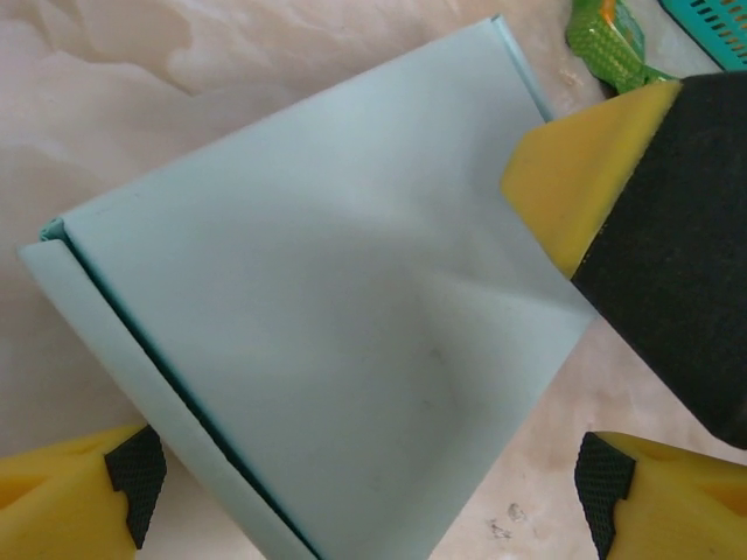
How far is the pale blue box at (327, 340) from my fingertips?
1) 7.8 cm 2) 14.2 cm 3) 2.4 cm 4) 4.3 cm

3) 2.4 cm

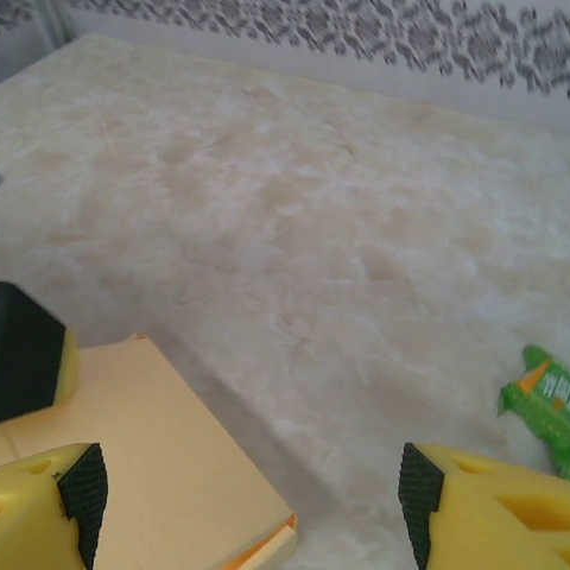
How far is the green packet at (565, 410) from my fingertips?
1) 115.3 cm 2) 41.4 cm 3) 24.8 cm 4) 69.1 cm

3) 24.8 cm

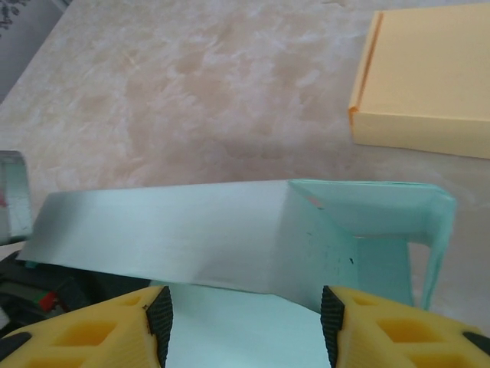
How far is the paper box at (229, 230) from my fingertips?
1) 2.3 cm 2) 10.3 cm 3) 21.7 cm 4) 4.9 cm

1) 2.3 cm

